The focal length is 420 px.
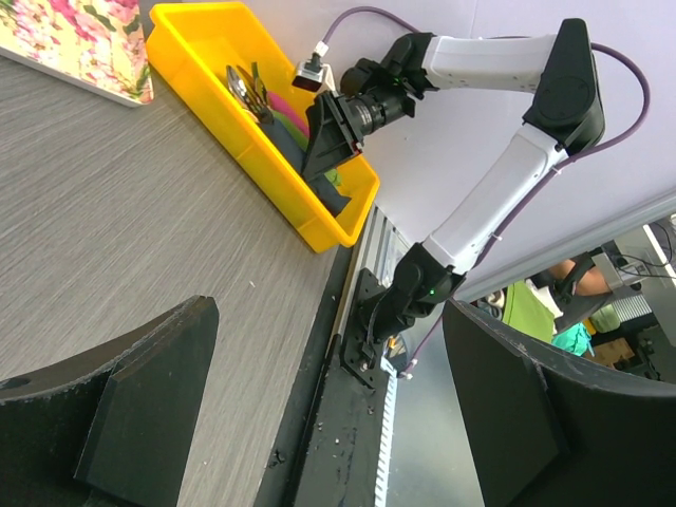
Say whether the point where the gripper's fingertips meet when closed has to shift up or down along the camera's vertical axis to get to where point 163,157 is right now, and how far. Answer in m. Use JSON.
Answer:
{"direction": "up", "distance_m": 0.126}

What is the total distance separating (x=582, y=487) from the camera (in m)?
0.070

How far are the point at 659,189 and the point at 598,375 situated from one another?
83.3 cm

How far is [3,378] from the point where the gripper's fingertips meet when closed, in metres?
0.241

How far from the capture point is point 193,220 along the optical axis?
0.447 meters

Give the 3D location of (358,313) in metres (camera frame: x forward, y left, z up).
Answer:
(0.587, -0.028, -0.081)

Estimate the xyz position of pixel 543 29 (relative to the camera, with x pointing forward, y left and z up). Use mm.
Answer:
(613, -306, 339)

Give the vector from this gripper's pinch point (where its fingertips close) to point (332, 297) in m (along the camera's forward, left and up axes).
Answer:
(0.447, 0.006, -0.041)

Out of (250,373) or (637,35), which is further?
(637,35)

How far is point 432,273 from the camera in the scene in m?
0.522

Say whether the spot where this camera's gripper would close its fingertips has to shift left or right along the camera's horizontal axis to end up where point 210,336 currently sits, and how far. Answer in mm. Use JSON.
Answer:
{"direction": "left", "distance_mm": 40}

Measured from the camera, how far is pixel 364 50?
67.7cm

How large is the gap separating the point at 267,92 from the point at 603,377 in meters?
0.689

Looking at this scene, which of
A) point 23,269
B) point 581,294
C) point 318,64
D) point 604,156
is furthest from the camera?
point 581,294

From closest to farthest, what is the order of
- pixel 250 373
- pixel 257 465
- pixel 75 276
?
pixel 75 276 → pixel 257 465 → pixel 250 373

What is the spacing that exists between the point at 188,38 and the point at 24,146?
32.5cm

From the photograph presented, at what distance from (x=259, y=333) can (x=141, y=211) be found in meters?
0.170

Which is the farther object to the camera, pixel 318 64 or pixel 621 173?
pixel 621 173

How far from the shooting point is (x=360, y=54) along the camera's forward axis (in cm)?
68.2

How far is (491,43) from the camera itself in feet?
1.737

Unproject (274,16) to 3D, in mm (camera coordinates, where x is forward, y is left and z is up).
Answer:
(672, 106, 391)

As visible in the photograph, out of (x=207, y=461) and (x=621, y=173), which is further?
(x=621, y=173)

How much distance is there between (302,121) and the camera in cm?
71.6

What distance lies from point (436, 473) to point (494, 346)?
1.804 feet

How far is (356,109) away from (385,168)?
0.218 m

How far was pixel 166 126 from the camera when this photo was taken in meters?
0.481

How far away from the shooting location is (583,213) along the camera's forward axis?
0.773m
